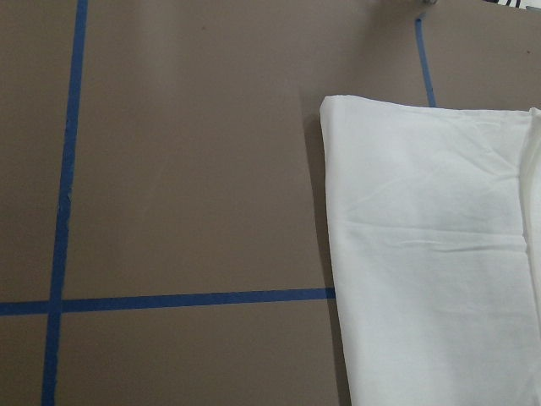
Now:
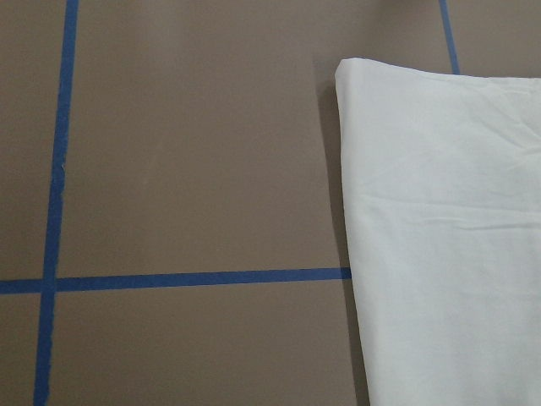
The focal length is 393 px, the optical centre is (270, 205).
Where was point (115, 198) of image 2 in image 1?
[117, 225]
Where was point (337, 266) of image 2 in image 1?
[322, 286]
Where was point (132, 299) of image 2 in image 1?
[132, 319]
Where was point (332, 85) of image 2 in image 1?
[317, 118]
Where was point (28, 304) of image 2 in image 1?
[35, 325]
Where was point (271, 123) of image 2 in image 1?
[261, 154]
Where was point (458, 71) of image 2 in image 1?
[434, 104]
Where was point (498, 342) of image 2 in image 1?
[472, 357]
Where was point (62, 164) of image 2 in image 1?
[69, 194]
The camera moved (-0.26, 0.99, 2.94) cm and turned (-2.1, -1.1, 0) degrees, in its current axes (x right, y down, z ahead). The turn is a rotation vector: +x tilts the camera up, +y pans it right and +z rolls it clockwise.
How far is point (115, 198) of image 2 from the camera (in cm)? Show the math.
Same point in image 1: (117, 225)
Lens distortion: small
Without the rotation = (117, 225) rotated by (2.1, 1.1, 0) degrees = (126, 210)
Disparity in y = 210 - 198 = 12 px
Pixels from centre = 210 - 205 = 5 px
Depth = (focal length · move down - pixels from centre · move ahead) / disparity = (393 · 0.99 - 5 · 2.94) / 12 = (389.07 - 14.7) / 12 = 374.37 / 12 = 31.2 cm
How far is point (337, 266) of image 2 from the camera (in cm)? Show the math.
Same point in image 1: (322, 286)
Lens distortion: small
Without the rotation = (322, 286) rotated by (2.1, 1.1, 0) degrees = (329, 271)
Disparity in x = 329 - 337 = -8 px, too small to triangulate
Depth ≈ 34.5 cm
